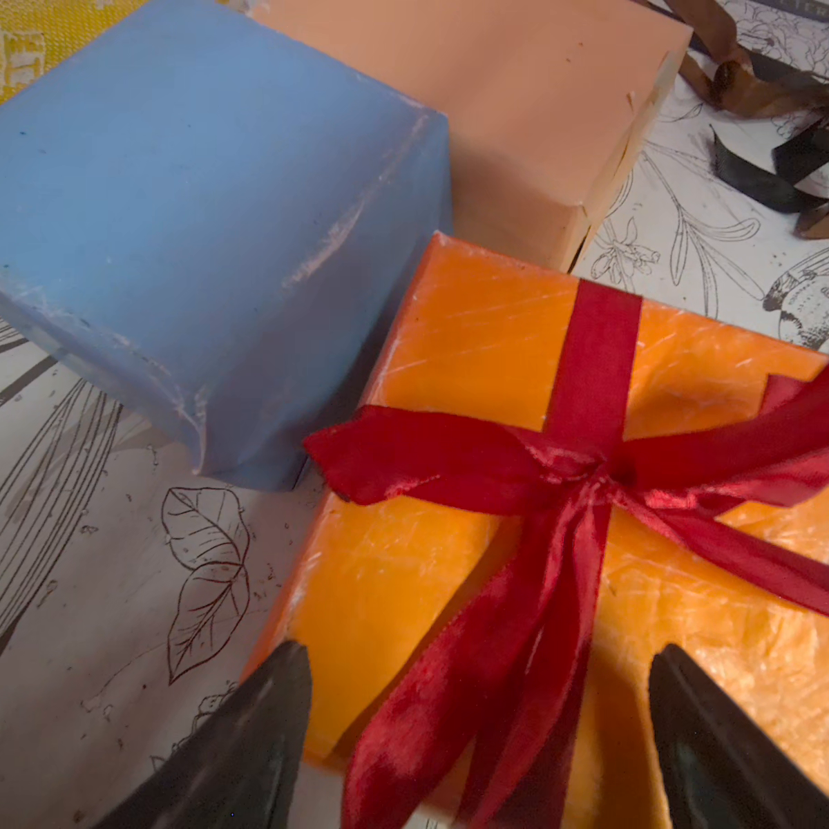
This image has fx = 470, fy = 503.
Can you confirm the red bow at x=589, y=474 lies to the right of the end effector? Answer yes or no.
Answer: yes
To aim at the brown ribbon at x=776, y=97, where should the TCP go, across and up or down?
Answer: right: 0.179 metres, up: 0.118 metres
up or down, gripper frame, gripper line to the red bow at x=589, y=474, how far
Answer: up: 0.028 metres
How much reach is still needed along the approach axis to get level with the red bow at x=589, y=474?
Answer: approximately 0.025 metres
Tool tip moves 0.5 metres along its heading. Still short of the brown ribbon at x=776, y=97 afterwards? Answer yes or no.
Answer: no
